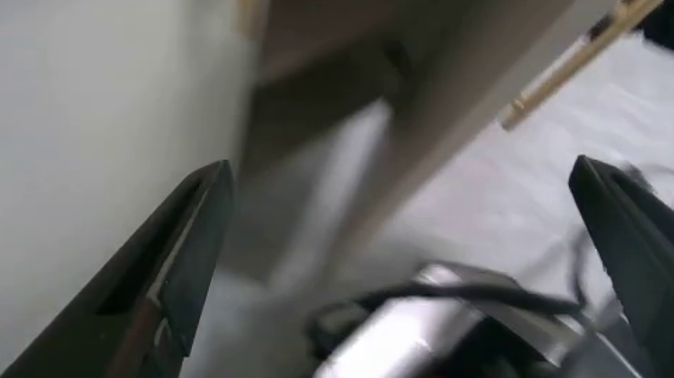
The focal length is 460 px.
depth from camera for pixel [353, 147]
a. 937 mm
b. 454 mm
a.
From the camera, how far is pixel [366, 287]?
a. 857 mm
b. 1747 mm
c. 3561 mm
a.
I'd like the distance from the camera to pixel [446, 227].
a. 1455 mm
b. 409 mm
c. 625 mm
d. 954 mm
d.
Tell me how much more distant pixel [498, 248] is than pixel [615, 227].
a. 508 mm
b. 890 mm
b.
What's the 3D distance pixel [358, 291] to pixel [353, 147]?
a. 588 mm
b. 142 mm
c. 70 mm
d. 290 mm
d.
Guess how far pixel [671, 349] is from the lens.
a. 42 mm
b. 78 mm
b.
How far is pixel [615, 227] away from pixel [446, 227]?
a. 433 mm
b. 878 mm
b.
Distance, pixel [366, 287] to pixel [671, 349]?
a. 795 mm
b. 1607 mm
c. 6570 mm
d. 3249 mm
a.
